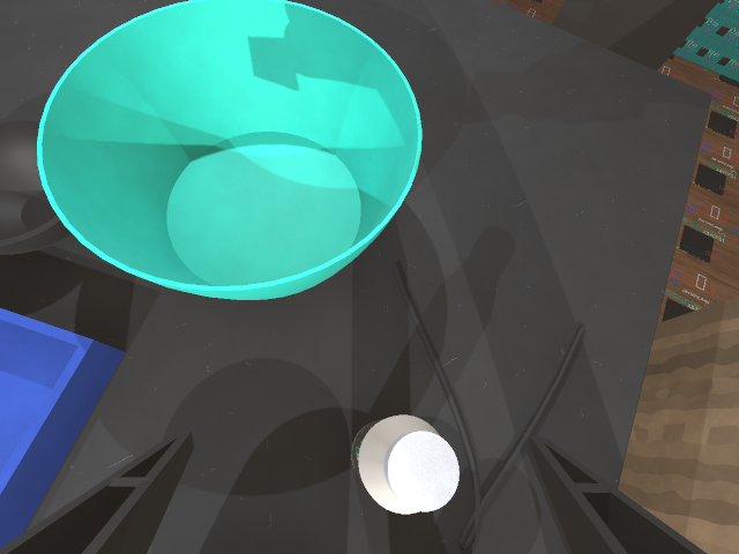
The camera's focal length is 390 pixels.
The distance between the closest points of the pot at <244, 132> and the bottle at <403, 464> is 9.0 centimeters.
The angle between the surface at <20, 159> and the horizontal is 50 deg.
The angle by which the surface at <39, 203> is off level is 0 deg.
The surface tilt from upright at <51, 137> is 9 deg.
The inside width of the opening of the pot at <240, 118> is 24.1 centimeters.
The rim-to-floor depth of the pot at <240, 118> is 11.0 centimeters.
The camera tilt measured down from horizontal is 68 deg.
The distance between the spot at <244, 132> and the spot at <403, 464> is 34.9 centimeters.
